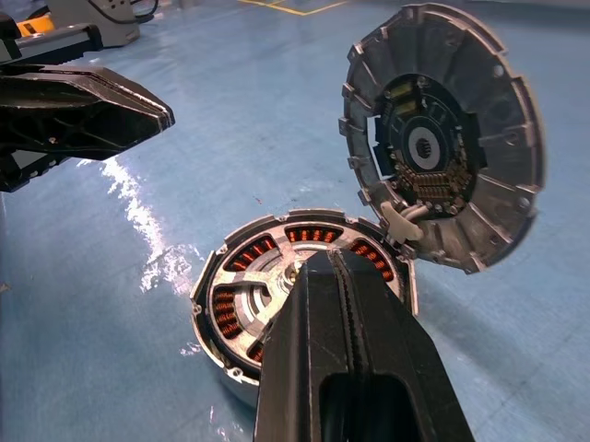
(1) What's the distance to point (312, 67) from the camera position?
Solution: Roughly 43.3 centimetres.
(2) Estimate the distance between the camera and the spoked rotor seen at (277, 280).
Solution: 16.5 centimetres from the camera.
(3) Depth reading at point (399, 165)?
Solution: About 15.6 centimetres from the camera.
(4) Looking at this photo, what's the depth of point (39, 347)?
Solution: Maybe 18.7 centimetres.
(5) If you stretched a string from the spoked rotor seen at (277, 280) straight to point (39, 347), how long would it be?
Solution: Around 13.2 centimetres.
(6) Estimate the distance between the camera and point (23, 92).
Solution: 12.4 centimetres, roughly.
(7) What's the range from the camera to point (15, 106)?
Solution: I'd say 12.4 centimetres.
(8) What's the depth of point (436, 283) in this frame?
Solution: 19.7 centimetres.
